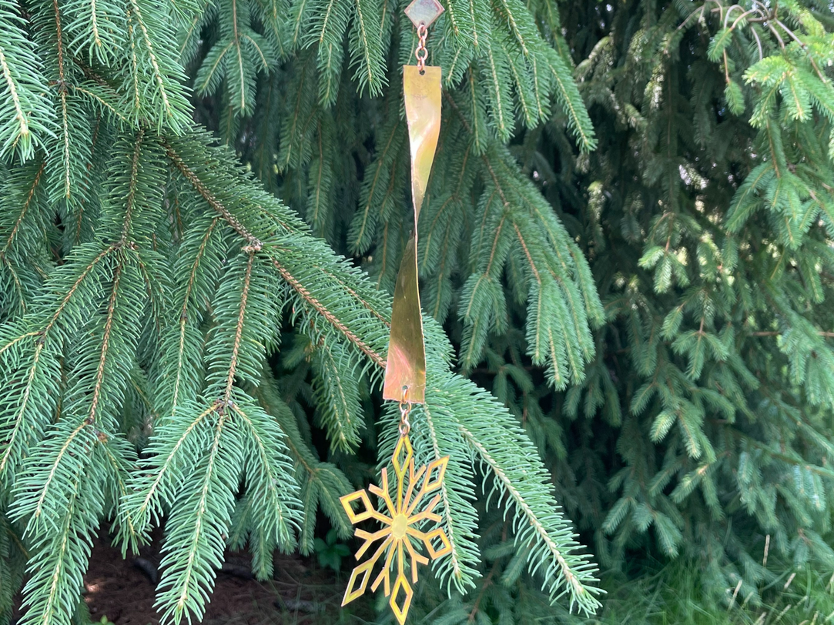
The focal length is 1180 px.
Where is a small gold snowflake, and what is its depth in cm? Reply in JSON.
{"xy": [398, 527], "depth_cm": 65.8}
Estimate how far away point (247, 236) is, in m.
0.722
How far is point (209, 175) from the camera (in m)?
0.751
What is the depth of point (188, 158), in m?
0.755
